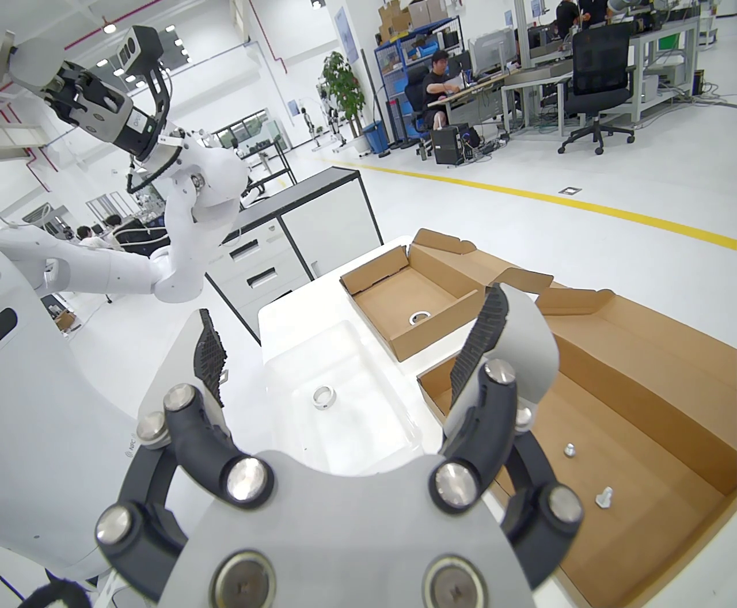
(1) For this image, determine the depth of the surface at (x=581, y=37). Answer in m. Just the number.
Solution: 2.25
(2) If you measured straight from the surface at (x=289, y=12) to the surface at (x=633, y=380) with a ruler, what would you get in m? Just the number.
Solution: 7.36
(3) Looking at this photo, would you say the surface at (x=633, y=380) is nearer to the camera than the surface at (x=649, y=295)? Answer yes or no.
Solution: yes
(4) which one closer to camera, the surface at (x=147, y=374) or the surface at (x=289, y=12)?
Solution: surface at (x=147, y=374)
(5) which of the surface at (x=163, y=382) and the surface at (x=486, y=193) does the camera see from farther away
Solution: surface at (x=486, y=193)
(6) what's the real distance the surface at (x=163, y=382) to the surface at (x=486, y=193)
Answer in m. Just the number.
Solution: 3.06
